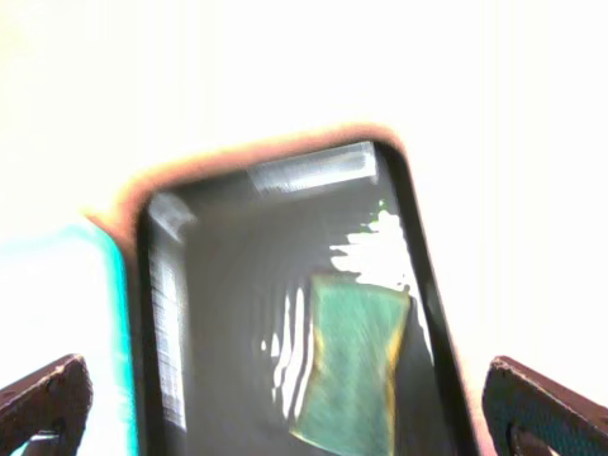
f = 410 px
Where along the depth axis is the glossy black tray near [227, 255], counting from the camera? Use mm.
roughly 297 millimetres
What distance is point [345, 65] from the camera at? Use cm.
roughly 32.1 centimetres
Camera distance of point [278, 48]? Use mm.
roughly 338 millimetres
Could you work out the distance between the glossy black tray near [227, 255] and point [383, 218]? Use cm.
roughly 11.3 centimetres
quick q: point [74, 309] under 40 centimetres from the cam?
yep
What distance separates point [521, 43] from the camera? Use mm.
roughly 296 millimetres
